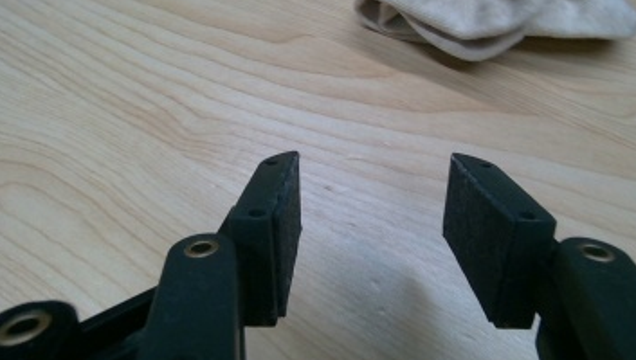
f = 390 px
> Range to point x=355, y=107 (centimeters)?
about 16.2 centimeters
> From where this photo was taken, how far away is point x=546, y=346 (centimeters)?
about 6.5 centimeters
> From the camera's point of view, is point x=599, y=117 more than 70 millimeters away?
yes
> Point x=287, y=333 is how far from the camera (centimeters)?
about 11.6 centimeters
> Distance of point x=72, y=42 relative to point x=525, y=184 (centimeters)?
about 21.3 centimeters
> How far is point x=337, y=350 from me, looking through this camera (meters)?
about 0.113 meters
